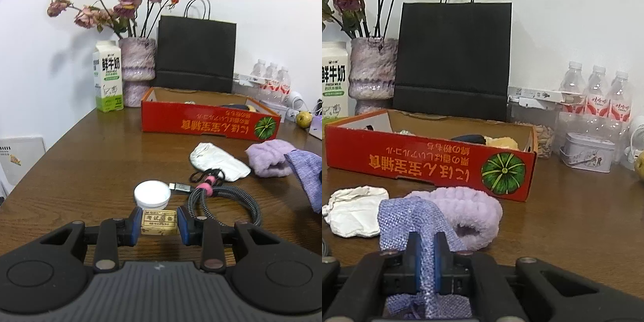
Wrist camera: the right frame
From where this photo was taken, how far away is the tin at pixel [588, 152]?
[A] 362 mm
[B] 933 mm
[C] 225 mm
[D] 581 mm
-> D
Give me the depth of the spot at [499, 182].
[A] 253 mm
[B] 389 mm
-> B
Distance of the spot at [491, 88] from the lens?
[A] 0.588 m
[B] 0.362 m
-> A
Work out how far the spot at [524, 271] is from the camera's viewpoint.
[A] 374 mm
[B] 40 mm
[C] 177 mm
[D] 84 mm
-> D
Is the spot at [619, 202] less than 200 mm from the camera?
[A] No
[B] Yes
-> A
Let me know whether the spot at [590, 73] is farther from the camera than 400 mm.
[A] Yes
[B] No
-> A
